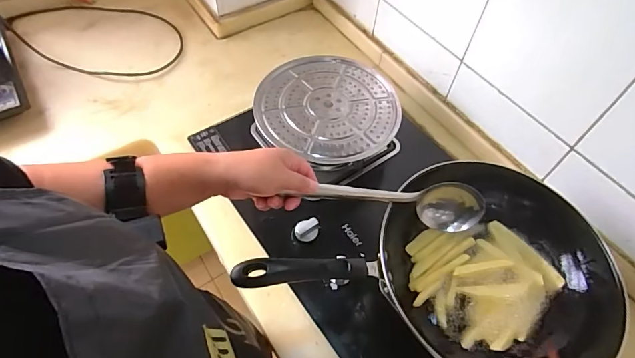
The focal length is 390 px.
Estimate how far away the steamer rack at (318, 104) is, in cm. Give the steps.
Opposite edges: (252, 109), (401, 109)
True size ≈ 28.4 cm
Size in pixels = 401 - 252 = 149 px
Depth = focal length · true size / size in pixels = 390 · 28.4 / 149 = 74.3 cm
